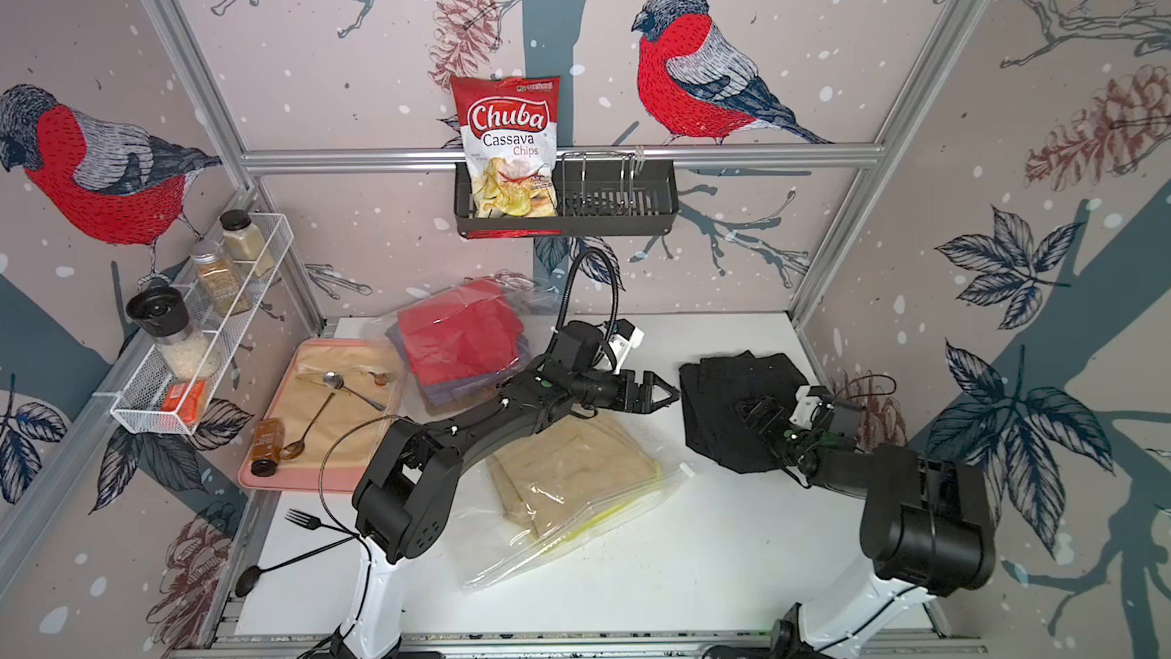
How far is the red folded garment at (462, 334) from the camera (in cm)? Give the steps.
Actual size ≈ 24.1 cm
Edges: (407, 352), (518, 316)
Apparent size = √((518 − 407)² + (352 − 316)²) = 117 px
Focal length ≈ 500 px
Distance = focal length × actual size ÷ apparent size = 500 × 24.1 ÷ 117 = 103.0 cm
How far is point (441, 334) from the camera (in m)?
1.076
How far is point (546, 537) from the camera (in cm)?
81.7
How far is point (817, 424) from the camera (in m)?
0.802
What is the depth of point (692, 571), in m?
0.852
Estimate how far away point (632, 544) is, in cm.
88.3
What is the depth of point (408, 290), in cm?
122.8
